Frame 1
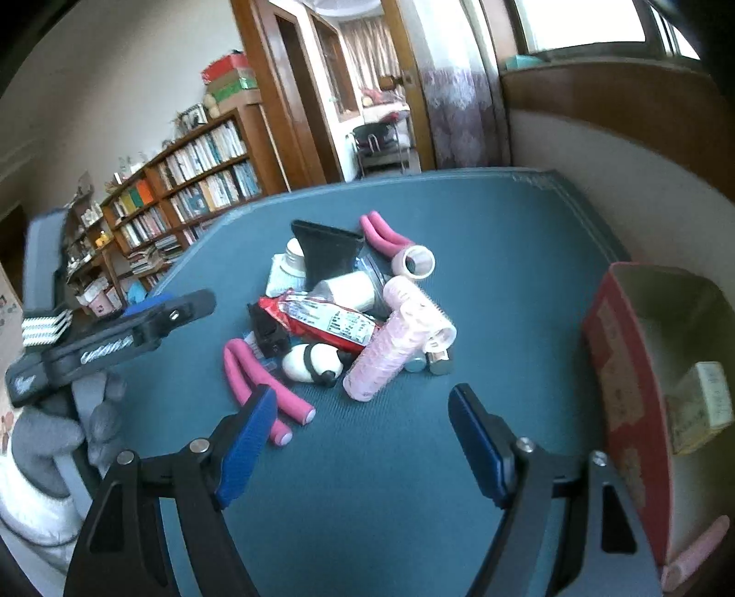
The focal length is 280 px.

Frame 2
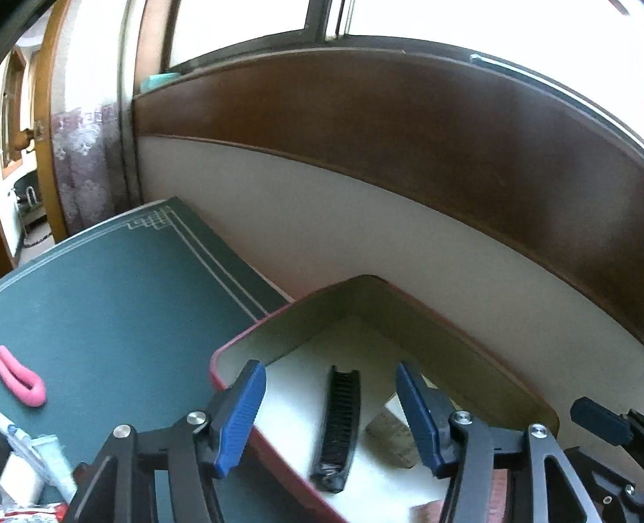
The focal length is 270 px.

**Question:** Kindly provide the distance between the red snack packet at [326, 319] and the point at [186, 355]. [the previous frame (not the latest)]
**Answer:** About 19.5 centimeters, straight-line.

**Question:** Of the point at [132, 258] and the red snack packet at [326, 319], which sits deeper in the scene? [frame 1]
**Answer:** I'd go with the point at [132, 258].

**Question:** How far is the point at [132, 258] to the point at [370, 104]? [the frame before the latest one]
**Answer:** It's about 378.9 centimeters.

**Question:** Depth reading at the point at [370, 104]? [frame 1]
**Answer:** I'd estimate 343.3 centimeters.

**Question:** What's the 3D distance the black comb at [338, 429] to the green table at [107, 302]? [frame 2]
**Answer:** About 28.2 centimeters apart.

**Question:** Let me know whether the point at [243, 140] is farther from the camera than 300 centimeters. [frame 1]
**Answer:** No.

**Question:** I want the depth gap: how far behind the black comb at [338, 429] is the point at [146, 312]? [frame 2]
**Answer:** The point at [146, 312] is 8.0 centimeters farther back.

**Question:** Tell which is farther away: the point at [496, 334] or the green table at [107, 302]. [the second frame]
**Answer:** I think the green table at [107, 302].

